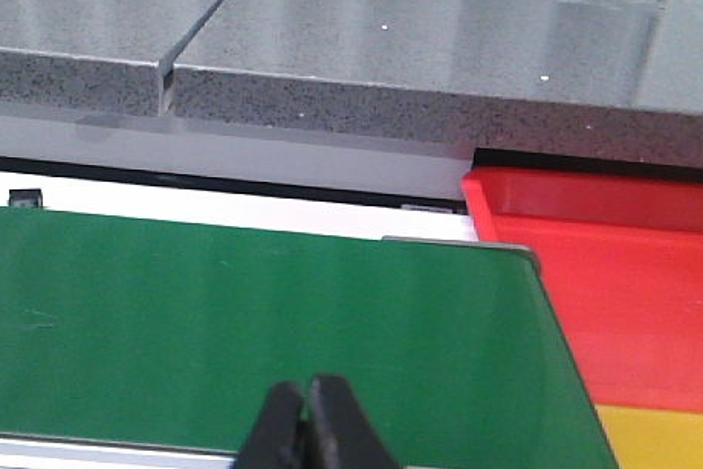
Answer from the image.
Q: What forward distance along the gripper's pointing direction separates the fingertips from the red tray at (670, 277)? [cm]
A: Around 36.0 cm to go.
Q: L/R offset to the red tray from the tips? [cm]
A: About 23.5 cm to the right.
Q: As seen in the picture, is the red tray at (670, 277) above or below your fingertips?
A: The red tray at (670, 277) appears above the fingertips in the picture.
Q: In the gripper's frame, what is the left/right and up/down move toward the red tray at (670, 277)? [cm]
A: You'd move 23.5 cm to the right and 13.1 cm down.
